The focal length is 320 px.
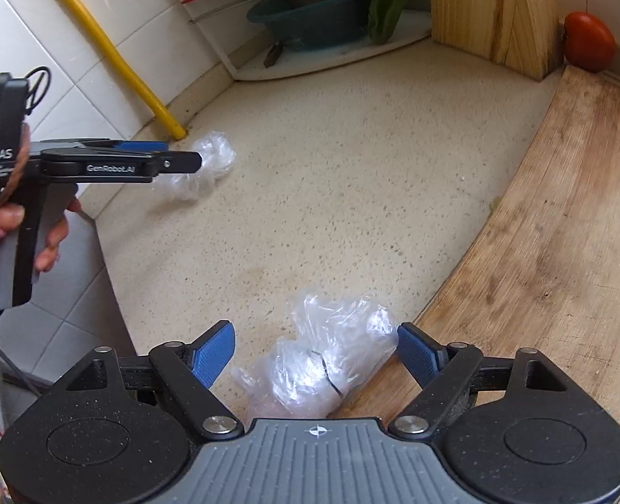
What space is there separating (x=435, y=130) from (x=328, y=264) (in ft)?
0.489

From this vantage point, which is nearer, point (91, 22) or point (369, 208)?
point (369, 208)

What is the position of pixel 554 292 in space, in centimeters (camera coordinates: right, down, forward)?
(12.1, 2.1, 12.6)

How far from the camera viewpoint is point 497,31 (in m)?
0.231

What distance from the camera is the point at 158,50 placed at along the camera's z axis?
1.193 feet

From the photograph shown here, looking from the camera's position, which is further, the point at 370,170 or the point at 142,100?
the point at 142,100

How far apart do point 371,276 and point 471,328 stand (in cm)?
7.9

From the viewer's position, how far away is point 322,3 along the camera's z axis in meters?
0.289

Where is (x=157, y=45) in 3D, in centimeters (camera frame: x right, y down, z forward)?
(-22.2, -29.4, 35.8)

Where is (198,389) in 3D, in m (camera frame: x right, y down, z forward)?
(-0.026, 0.032, 0.069)

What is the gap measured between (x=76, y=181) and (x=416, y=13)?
18.60 inches

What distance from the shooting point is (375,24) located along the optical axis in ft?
1.033

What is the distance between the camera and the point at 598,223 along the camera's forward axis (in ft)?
0.429

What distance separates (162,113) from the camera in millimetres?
389

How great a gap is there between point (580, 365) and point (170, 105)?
1.741ft

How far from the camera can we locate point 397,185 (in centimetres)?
23.5

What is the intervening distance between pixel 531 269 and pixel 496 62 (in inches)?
10.50

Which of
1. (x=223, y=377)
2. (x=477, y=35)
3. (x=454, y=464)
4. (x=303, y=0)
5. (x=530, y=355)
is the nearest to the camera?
(x=454, y=464)

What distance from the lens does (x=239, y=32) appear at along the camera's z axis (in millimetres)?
415

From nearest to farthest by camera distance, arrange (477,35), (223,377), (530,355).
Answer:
(530,355) < (223,377) < (477,35)

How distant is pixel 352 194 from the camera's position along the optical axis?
24.7 centimetres

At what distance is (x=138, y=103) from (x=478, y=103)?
43.8 centimetres

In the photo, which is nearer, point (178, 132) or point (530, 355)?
point (530, 355)
